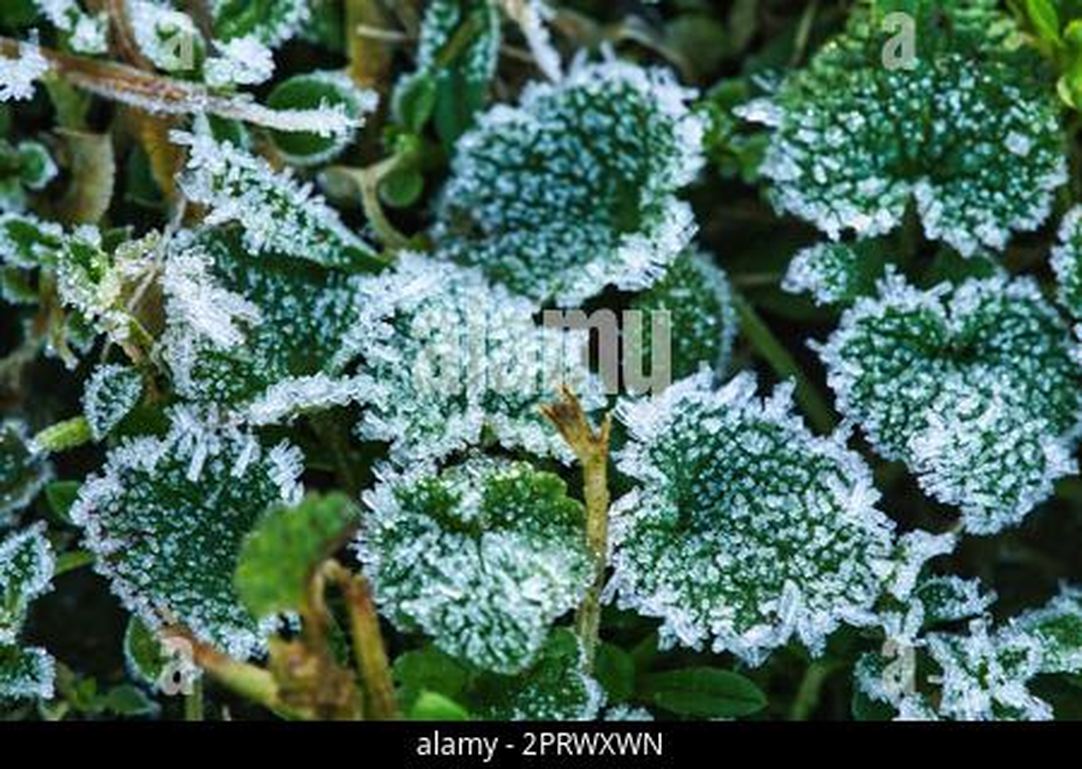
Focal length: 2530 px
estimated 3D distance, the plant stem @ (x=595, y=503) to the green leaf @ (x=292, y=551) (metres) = 0.044
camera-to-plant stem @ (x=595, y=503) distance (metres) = 0.262
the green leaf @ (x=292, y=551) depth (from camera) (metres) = 0.228
